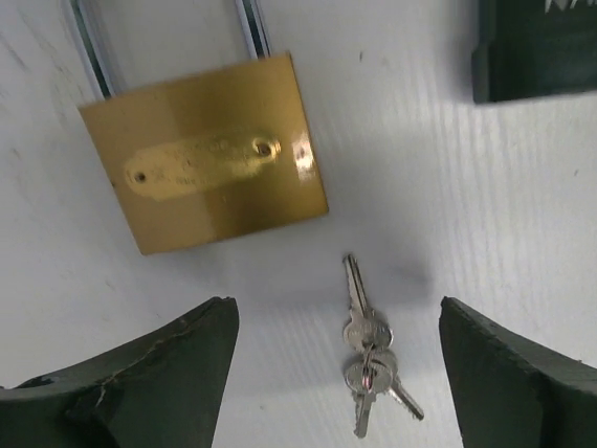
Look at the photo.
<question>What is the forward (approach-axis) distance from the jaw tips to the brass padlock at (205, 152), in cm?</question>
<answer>2.0 centimeters</answer>
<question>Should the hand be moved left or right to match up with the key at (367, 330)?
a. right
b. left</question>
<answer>a</answer>
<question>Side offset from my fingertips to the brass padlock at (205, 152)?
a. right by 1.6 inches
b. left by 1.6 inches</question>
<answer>b</answer>
